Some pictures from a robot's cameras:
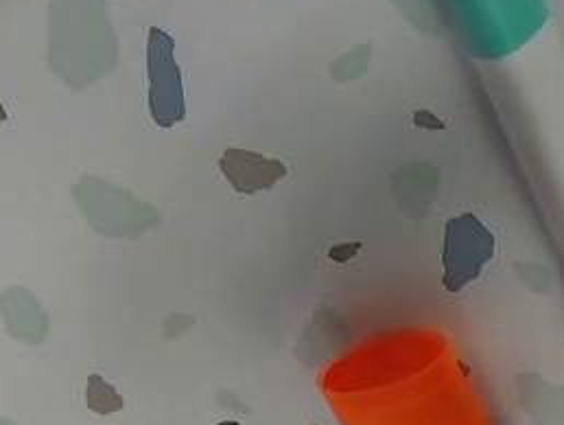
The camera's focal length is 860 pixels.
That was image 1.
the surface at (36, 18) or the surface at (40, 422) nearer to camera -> the surface at (36, 18)
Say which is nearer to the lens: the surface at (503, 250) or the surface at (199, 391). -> the surface at (503, 250)
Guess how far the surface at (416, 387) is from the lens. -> 5.9in
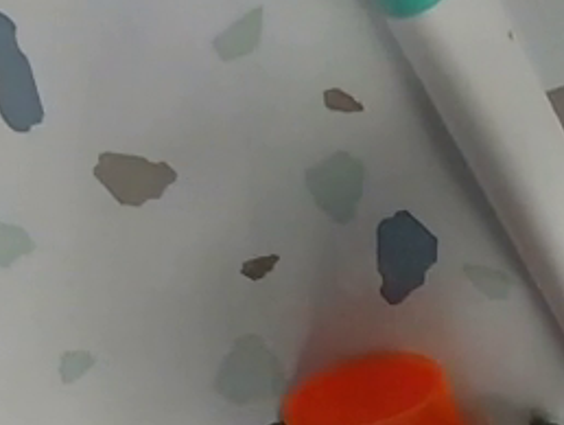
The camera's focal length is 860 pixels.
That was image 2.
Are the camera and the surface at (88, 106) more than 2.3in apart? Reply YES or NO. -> YES
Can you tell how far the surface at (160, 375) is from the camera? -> 5.8in
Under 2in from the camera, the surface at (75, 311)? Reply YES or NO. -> NO
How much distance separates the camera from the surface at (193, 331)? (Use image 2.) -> 5.5in
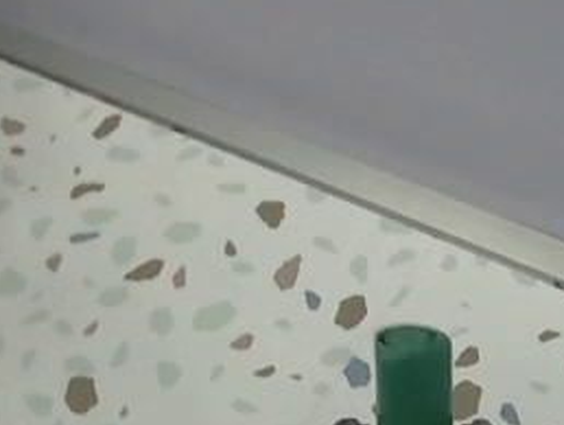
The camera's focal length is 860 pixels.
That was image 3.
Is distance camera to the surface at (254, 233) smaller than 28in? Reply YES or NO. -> YES
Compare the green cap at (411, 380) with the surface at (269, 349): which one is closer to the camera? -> the green cap at (411, 380)
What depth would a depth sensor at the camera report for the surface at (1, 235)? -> 19.2in
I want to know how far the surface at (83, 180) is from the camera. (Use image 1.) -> 6.4in
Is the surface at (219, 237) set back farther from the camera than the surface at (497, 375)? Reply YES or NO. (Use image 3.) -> YES
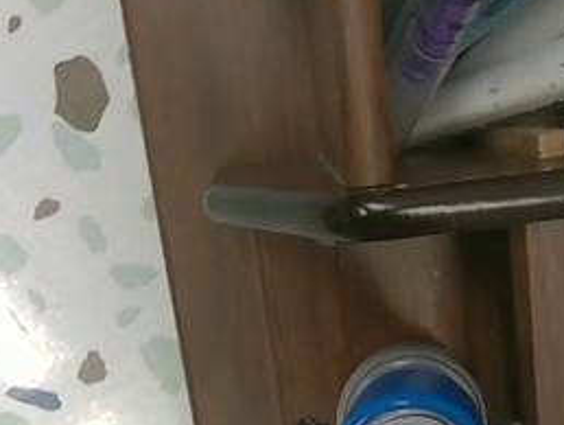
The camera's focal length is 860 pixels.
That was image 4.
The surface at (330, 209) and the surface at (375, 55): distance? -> 1.1in
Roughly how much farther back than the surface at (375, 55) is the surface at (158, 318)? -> 5.2in
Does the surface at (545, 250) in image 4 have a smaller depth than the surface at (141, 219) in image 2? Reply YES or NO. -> NO
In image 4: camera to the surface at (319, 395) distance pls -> 7.8in
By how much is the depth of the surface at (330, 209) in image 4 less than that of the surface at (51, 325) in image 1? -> 1.2in
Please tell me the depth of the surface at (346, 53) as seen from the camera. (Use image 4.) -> 5.9in
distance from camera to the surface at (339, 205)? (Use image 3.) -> 17.4in
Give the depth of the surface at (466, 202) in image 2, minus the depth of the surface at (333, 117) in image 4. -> -2.0in
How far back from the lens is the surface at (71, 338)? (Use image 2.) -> 5.7in
